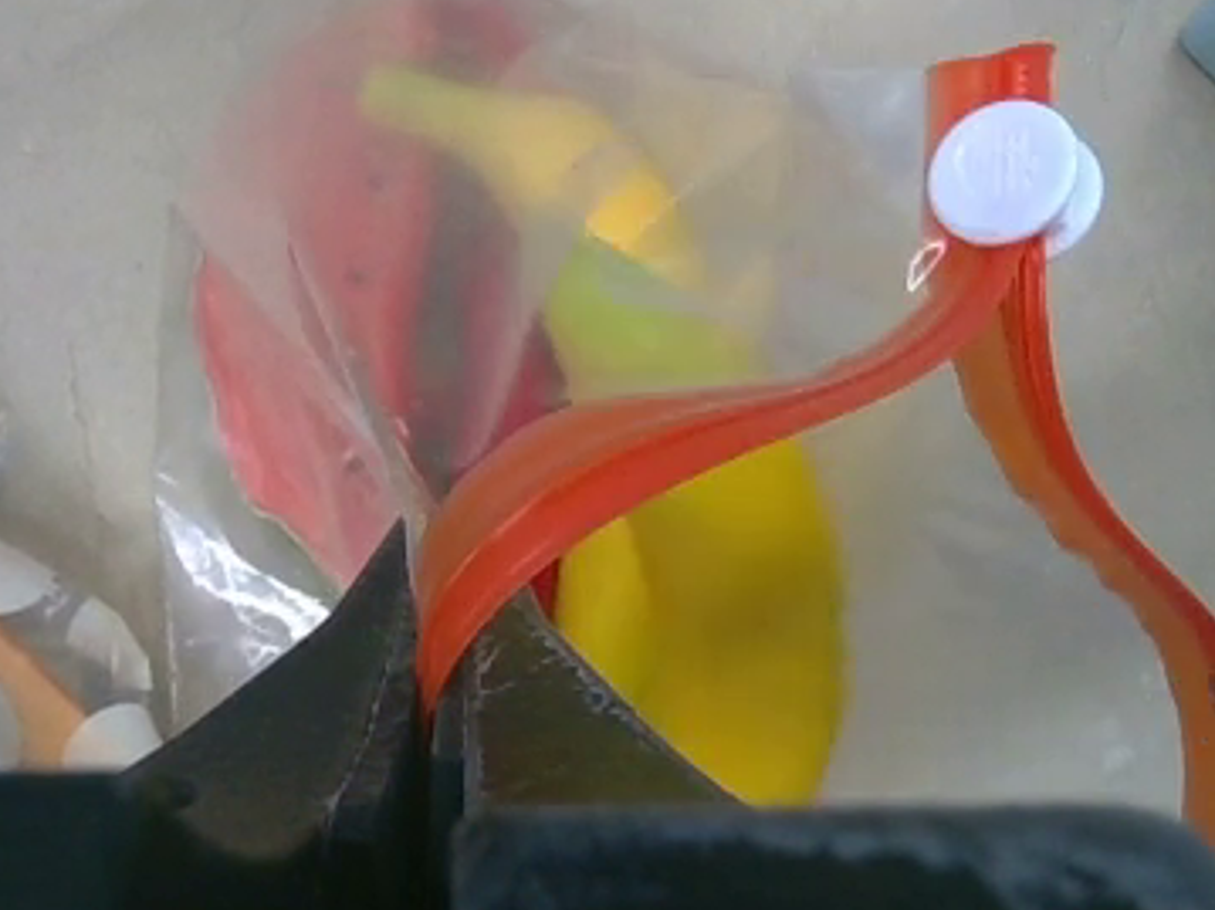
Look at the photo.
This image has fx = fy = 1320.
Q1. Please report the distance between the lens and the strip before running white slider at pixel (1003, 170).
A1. 133 millimeters.

